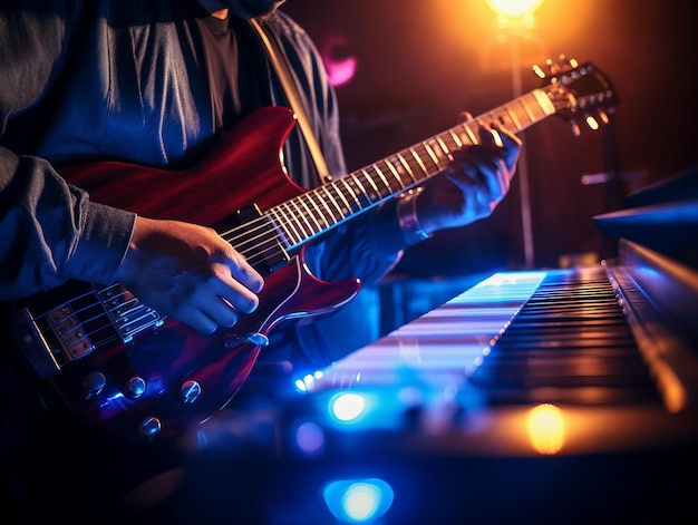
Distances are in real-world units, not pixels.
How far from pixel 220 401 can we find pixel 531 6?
132 inches

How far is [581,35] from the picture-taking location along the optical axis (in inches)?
180

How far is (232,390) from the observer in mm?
977

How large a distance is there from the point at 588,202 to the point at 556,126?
28.1 inches

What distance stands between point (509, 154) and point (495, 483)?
1433 millimetres

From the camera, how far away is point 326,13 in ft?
14.3

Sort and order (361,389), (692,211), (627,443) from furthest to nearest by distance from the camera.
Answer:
(692,211) → (361,389) → (627,443)

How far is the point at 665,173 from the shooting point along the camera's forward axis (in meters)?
4.48

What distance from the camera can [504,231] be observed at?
450cm

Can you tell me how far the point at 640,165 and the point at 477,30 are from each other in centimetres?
178

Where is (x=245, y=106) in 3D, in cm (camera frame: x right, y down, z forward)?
(-27, -41, 144)

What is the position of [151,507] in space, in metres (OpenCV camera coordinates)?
(-0.10, 0.12, 0.28)

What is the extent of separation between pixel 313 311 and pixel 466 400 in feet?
2.86

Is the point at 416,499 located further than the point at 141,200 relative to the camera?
No

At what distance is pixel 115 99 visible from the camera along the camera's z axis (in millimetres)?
1073

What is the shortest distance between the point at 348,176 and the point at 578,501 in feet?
4.01

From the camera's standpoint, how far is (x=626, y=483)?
207 mm

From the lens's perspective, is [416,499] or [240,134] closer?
[416,499]

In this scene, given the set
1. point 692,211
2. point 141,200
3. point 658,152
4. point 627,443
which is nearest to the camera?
point 627,443

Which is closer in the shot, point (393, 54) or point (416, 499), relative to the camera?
point (416, 499)

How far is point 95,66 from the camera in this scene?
105 cm

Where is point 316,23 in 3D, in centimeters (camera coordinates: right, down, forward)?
(-26, -188, 434)

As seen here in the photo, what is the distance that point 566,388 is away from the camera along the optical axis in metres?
0.35
